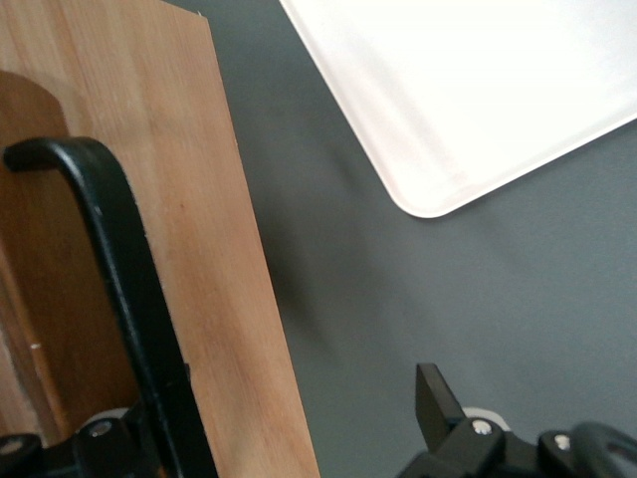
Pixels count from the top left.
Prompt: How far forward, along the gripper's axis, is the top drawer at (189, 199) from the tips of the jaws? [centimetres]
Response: 2.7 cm

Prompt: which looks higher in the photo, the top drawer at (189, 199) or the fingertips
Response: the top drawer at (189, 199)

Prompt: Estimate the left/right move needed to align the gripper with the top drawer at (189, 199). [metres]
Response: left 0.051 m

